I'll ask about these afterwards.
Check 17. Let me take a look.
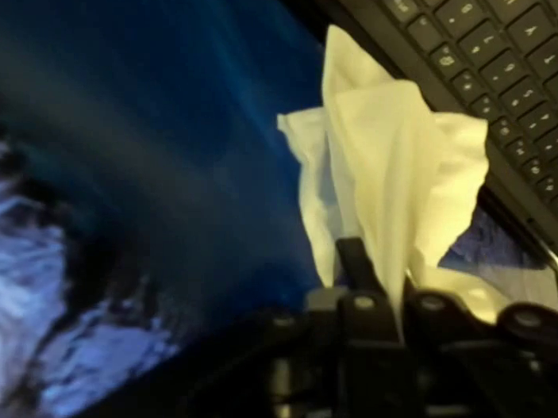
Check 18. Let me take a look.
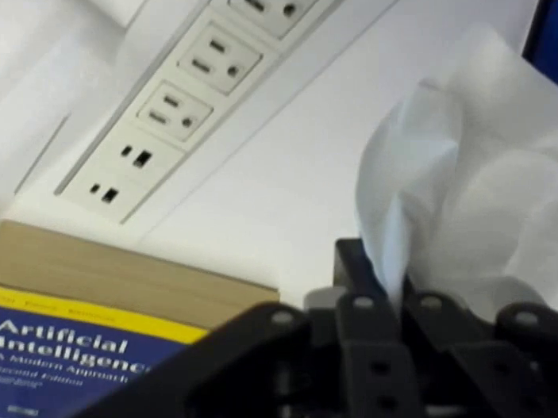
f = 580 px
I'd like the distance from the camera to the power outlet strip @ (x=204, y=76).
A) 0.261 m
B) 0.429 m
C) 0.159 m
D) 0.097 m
A
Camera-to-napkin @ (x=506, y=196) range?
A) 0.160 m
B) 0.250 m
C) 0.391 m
A
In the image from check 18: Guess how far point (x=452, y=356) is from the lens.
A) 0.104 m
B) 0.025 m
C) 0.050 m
A
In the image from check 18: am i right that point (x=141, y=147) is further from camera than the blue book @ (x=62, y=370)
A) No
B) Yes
A
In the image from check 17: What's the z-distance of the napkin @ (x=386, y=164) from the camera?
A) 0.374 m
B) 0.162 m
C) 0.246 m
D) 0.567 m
B
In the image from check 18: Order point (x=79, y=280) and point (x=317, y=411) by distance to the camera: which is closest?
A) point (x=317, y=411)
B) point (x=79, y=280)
A
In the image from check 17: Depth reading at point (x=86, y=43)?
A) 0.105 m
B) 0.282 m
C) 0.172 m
C
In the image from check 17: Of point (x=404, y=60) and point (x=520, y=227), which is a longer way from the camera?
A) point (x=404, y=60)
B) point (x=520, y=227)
B
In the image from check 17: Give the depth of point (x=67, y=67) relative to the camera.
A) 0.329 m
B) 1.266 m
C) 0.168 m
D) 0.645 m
C
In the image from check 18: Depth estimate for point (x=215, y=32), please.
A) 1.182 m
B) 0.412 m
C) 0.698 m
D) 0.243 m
D
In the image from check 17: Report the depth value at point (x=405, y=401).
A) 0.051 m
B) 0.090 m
B
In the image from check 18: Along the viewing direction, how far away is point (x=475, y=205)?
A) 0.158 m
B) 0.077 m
A
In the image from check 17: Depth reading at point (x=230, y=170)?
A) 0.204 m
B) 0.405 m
A
